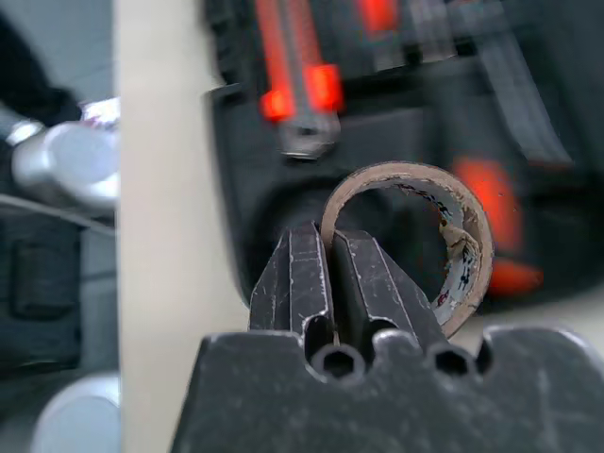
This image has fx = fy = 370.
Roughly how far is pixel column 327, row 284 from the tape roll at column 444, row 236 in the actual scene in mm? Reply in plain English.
The distance is about 63 millimeters.
